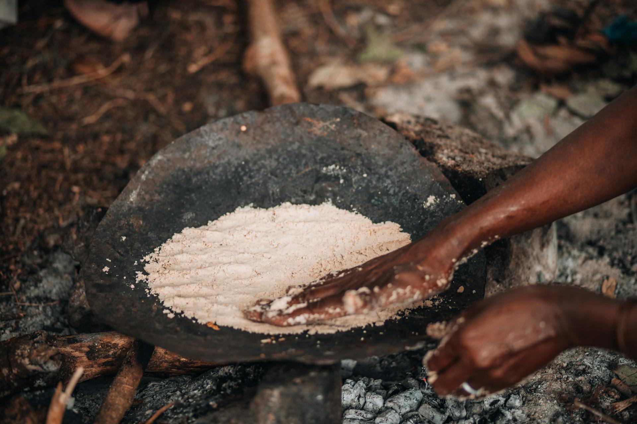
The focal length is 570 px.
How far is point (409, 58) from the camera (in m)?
0.791
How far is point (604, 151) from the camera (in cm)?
38.9
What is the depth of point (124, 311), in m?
0.374
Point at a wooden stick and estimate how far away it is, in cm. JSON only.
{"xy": [78, 78], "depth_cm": 70.3}
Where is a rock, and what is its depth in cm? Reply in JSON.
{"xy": [473, 184], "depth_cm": 47.2}
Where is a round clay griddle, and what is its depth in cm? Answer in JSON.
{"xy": [264, 183], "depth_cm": 46.7}
